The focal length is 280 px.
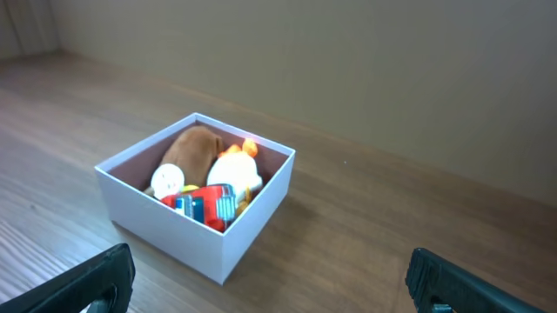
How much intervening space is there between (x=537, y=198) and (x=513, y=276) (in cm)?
25.6

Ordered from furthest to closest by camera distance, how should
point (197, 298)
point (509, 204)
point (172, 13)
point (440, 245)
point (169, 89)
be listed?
point (169, 89)
point (172, 13)
point (509, 204)
point (440, 245)
point (197, 298)

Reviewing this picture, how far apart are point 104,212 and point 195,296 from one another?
188 mm

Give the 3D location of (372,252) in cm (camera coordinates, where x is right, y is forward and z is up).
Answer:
(13.8, 40.3, -13.9)

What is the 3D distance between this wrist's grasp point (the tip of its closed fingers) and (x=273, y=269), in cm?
28.8

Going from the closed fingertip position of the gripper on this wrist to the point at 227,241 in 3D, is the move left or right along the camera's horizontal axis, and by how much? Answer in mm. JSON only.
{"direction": "left", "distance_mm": 50}

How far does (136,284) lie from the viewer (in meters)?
0.321

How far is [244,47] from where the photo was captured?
658 millimetres

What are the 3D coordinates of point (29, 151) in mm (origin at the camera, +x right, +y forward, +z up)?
(-426, 483, 6)

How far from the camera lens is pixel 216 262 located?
0.310 metres

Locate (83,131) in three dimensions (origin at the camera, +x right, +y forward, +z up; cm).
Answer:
(-38.0, 55.1, 4.7)

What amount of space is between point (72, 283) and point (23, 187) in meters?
0.482

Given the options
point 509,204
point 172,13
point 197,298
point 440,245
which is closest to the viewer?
point 197,298

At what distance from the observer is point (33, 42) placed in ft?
2.777

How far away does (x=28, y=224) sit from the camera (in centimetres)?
36.6

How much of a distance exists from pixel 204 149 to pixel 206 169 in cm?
3.0

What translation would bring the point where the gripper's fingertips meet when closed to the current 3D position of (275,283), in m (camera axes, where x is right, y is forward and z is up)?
(0.000, 0.250, -0.123)

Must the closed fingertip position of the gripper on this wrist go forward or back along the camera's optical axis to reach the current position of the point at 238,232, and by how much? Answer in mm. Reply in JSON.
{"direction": "forward", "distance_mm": 221}

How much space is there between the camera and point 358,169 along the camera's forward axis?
22.40 inches

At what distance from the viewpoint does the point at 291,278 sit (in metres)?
0.353

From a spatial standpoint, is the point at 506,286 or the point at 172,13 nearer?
the point at 506,286

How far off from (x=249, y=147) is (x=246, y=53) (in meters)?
0.324

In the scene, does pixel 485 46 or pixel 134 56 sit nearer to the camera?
pixel 485 46

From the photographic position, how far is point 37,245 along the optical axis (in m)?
0.344

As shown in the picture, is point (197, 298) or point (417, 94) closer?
point (197, 298)

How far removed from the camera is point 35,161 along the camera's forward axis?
0.466 m

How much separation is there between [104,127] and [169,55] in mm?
289
